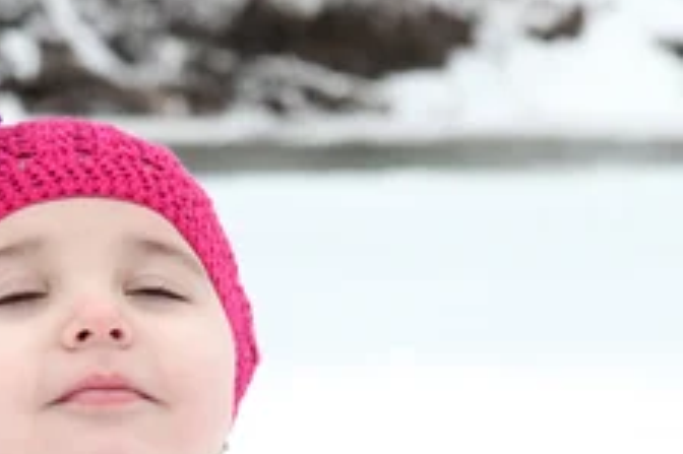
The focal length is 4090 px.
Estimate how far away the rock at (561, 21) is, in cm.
667.7
